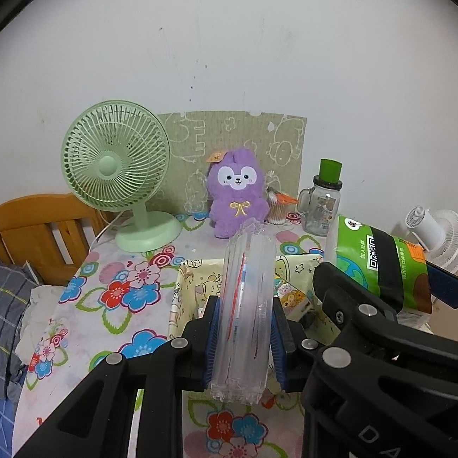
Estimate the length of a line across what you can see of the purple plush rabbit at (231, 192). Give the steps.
True size: about 13.1 cm
Edges: (210, 196), (265, 188)
Size in the image = sqrt((265 - 210)^2 + (196 - 188)^2) = 56 px
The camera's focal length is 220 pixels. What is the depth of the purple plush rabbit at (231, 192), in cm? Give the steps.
Depth = focal length * true size / size in the image = 220 * 13.1 / 56 = 51.5 cm
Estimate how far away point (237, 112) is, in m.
0.469
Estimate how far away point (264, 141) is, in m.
0.517
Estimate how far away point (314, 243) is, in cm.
49.3
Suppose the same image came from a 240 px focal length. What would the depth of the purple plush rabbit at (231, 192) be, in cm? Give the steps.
Depth = focal length * true size / size in the image = 240 * 13.1 / 56 = 56.1 cm
